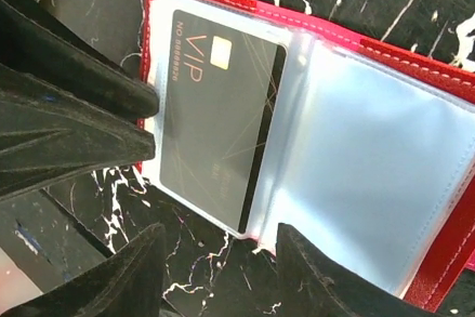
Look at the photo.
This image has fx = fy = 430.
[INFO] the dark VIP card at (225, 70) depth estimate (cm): 17
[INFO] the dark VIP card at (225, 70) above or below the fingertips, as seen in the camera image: above
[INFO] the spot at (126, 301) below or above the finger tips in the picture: below
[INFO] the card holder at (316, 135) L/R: right
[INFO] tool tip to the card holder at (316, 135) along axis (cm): 3
